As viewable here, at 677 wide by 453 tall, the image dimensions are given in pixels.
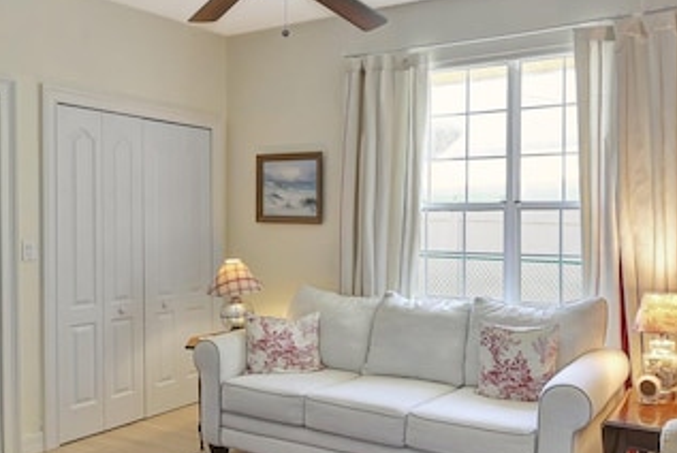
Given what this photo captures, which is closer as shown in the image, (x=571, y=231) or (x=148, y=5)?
(x=571, y=231)

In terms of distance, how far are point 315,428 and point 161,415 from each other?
181 centimetres

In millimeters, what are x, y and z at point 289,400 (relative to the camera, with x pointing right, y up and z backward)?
(-232, -884, -3344)

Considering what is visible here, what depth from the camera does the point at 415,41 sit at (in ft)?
13.4

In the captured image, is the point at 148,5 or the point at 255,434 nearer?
the point at 255,434

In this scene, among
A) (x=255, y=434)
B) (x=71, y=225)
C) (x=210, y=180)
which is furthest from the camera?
(x=210, y=180)

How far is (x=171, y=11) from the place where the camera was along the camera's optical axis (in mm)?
4520

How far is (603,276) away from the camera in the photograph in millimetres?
3316

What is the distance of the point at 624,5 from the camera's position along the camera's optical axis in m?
3.31

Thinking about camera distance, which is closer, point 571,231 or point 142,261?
point 571,231

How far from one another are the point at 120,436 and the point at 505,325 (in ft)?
8.32

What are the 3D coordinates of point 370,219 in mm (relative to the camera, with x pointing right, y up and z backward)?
(226, 49, -4197)

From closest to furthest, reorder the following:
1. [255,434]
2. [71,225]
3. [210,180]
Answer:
[255,434] → [71,225] → [210,180]

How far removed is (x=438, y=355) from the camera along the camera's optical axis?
348cm

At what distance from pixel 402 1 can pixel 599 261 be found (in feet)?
6.76

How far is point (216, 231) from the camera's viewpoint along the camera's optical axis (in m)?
5.04

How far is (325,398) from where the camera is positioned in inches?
127

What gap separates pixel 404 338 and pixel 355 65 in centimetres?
185

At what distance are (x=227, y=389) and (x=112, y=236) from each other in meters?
1.42

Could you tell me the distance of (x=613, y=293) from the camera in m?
3.28

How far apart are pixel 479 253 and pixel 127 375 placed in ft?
8.05

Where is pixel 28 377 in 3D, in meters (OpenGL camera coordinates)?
(-1.75, -0.87, -3.98)

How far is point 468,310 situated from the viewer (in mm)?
3529
